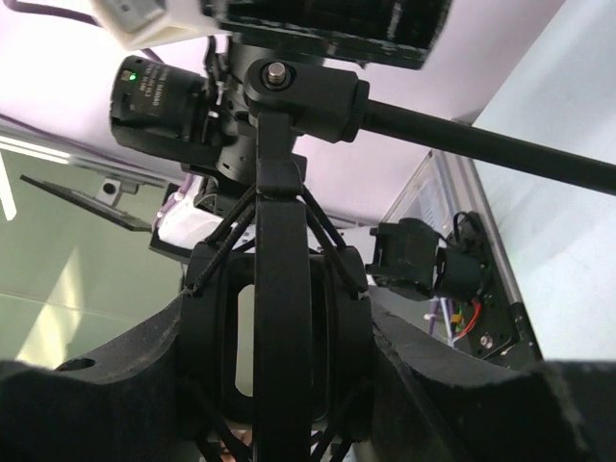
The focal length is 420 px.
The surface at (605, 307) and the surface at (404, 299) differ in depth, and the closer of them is the surface at (605, 307).
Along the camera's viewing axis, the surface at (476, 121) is 65.7 centimetres out.
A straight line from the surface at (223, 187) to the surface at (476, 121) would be 49.2 centimetres long.
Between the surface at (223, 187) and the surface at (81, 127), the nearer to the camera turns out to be the surface at (223, 187).
